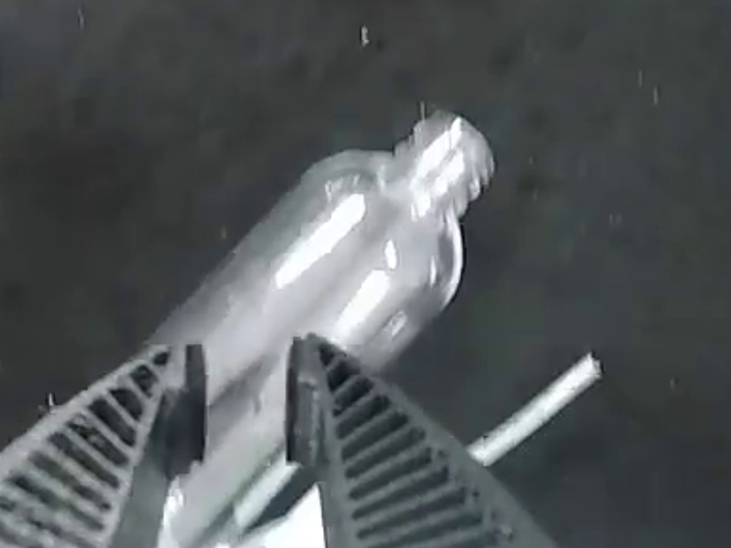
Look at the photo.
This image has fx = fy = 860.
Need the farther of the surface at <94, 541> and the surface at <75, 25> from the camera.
the surface at <75, 25>
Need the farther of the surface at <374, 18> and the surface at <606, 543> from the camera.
the surface at <374, 18>
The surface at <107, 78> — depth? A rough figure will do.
9 inches
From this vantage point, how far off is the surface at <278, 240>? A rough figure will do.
8 inches
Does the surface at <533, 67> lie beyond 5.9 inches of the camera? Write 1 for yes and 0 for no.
1
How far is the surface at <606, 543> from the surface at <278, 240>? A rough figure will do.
4 inches
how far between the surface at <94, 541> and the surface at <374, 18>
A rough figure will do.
6 inches
